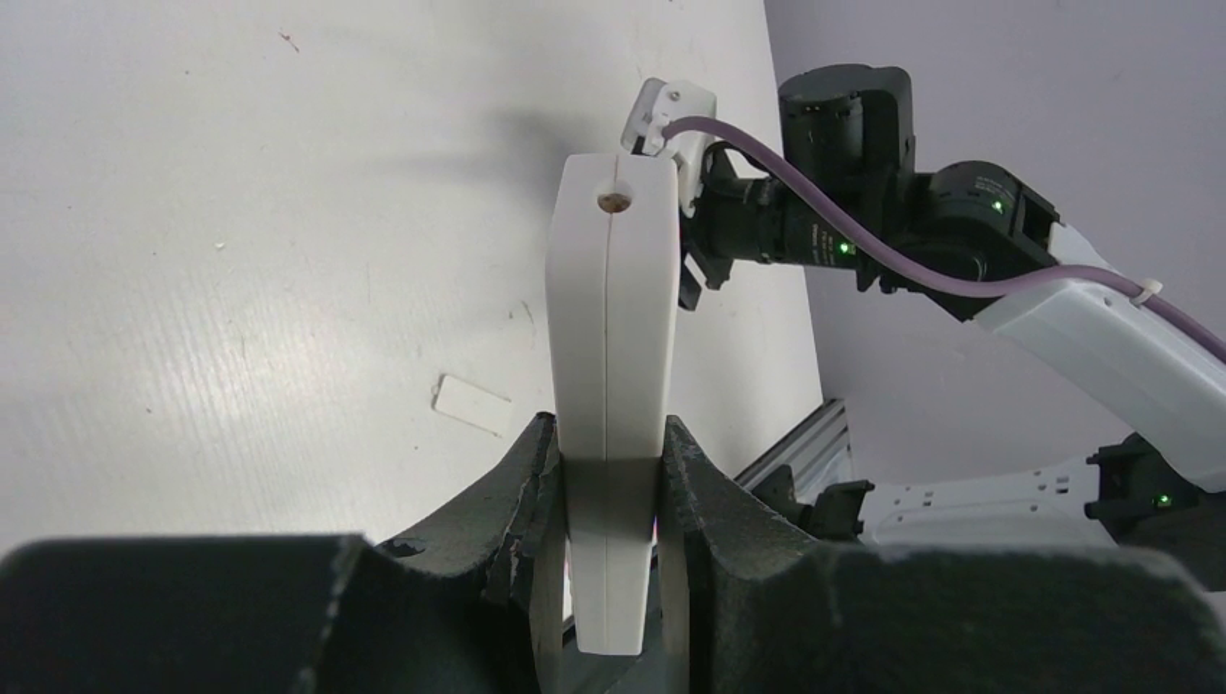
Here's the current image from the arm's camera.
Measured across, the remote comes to 1.8 centimeters.
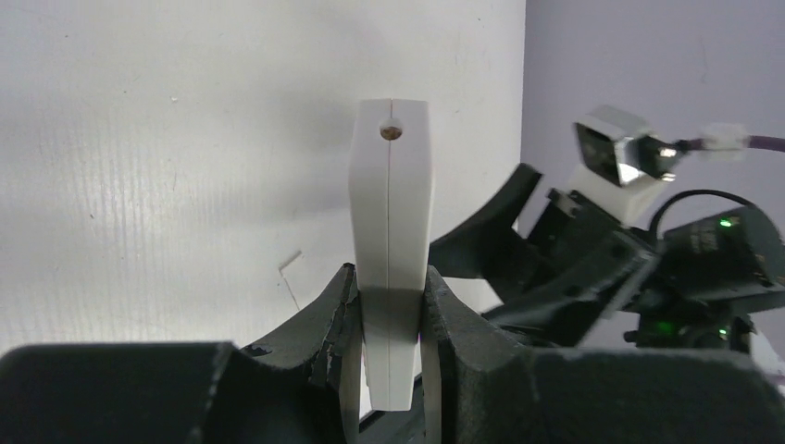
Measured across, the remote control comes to 1.9 centimeters.
